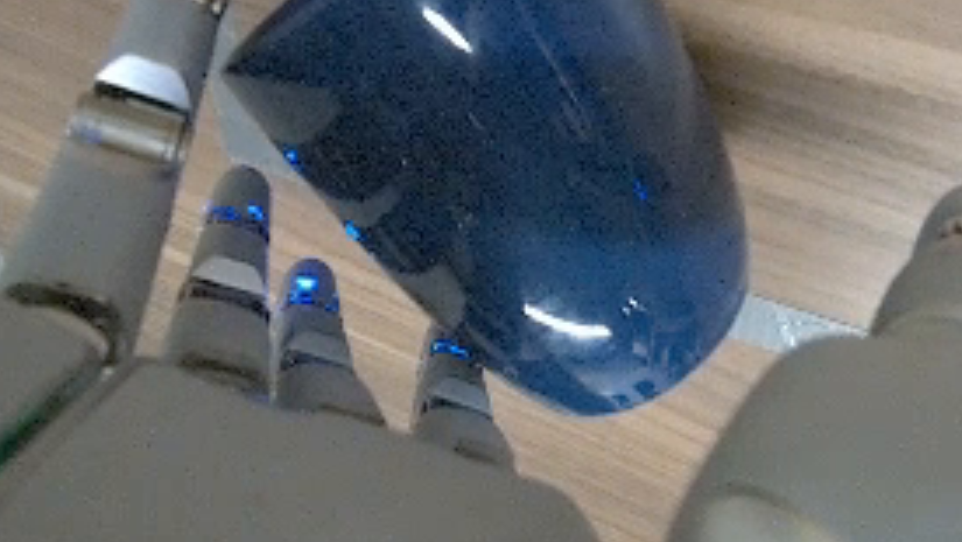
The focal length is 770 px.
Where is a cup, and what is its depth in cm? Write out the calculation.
Location: (519, 110)
Edges: (390, 274), (669, 24)
Size in pixels = √((669 − 390)² + (274 − 24)²) = 375 px
Real size ≈ 7.3 cm
Depth = focal length × real size ÷ size in pixels = 770 × 7.3 ÷ 375 = 15.0 cm
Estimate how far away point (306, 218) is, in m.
0.30
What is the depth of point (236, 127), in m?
0.29
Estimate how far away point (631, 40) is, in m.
0.15
